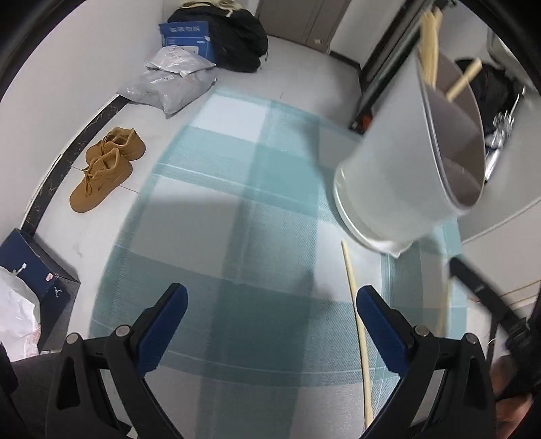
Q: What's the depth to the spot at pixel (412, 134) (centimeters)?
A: 9.4 cm
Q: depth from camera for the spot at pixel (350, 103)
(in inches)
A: 44.8 in
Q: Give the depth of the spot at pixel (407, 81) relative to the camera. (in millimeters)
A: 84 mm
